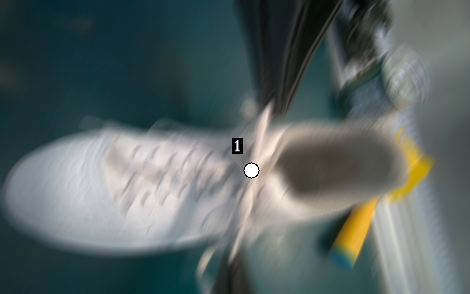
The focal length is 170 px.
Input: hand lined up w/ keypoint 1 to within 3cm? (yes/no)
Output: No.
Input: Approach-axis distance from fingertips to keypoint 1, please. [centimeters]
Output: 1.5cm.
